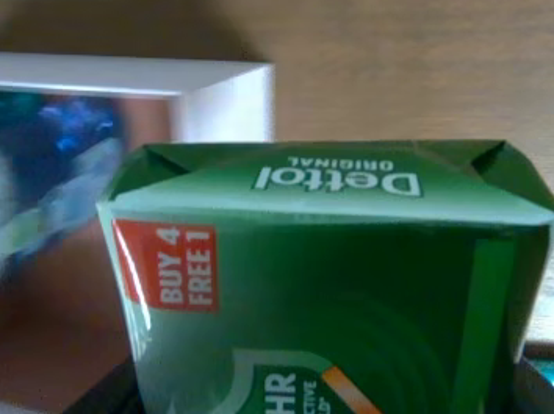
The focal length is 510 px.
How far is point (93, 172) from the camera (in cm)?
28.9
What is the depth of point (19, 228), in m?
0.243
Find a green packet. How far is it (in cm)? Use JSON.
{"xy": [329, 263], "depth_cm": 5.9}
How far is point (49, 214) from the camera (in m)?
0.261
